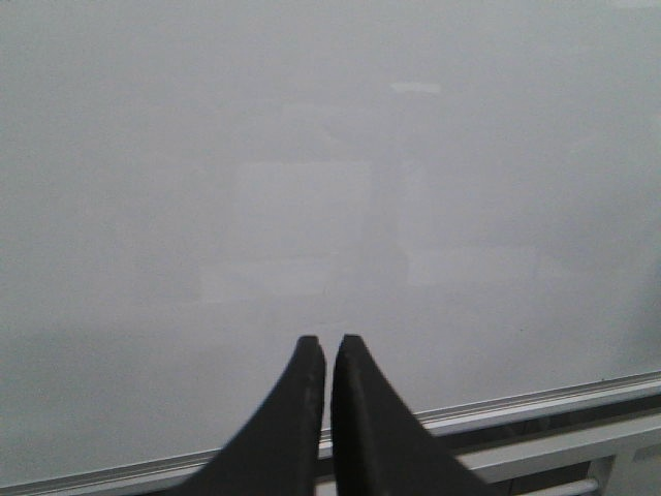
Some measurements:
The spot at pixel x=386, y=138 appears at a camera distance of 10.0 inches.
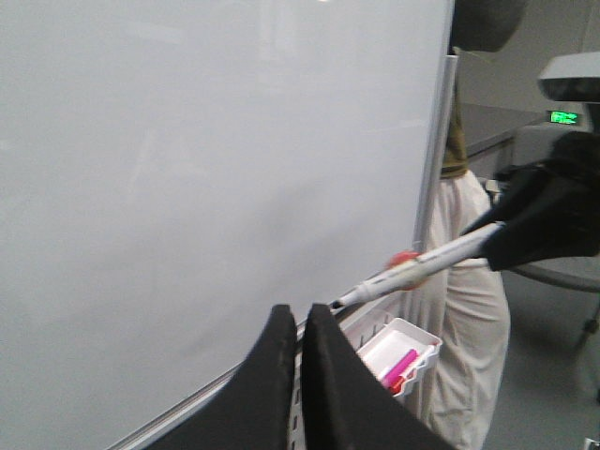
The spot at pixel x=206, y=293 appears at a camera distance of 15.2 inches.
